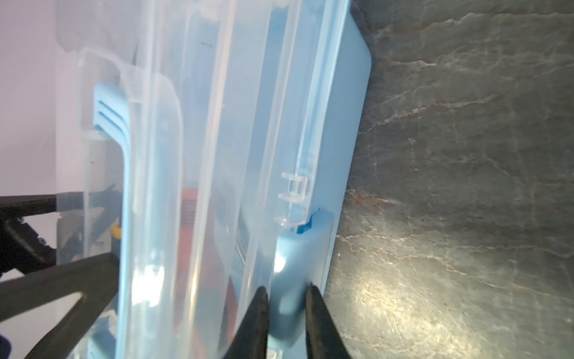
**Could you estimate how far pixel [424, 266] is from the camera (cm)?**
13.0 centimetres

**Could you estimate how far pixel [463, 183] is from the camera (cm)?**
11.9 centimetres

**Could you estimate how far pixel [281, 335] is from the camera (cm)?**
8.7 centimetres

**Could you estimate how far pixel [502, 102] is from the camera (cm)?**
10.9 centimetres

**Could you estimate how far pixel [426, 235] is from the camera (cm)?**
12.9 centimetres

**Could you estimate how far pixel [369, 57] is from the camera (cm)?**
13.8 centimetres

